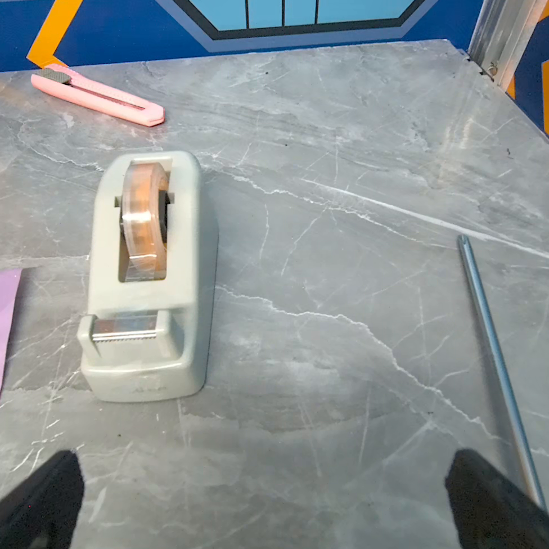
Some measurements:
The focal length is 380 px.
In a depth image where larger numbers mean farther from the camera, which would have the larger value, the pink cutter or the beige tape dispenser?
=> The pink cutter
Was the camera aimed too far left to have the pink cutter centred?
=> No
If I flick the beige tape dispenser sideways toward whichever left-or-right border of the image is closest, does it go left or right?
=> Left
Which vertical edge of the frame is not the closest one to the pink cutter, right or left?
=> Right
